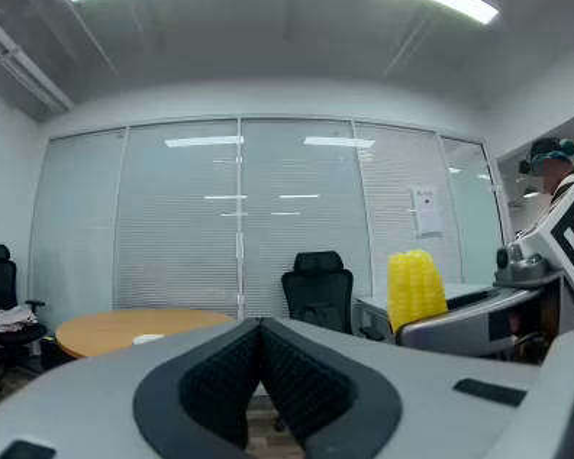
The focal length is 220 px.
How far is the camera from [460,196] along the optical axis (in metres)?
2.030

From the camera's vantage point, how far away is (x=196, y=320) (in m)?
1.200

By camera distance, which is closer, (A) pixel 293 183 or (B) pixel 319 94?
(A) pixel 293 183

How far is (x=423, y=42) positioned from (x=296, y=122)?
258.3cm

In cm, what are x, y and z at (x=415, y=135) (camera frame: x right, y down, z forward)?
(136.4, -95.6, 204.0)

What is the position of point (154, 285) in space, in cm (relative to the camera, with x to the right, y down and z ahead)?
(-101.9, 45.9, 149.9)

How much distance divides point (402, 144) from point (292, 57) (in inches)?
57.66

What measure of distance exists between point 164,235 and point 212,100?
130.4 centimetres

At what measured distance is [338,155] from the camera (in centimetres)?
185.6

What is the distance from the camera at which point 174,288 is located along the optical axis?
59.89 inches

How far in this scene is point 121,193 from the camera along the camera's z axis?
1.535 meters

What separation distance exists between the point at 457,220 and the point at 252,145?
2129 millimetres

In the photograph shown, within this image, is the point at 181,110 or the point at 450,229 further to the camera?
the point at 450,229

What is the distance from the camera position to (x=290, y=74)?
191.4 cm

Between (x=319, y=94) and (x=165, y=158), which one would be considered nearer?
(x=165, y=158)

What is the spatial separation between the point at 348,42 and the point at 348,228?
2269 mm

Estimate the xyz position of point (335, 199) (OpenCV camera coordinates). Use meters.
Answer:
(0.404, -0.249, 1.795)

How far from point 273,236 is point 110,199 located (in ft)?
4.736

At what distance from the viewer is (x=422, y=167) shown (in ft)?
6.541

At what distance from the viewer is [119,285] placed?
4.763ft

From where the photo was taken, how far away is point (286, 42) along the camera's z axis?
77.64 inches
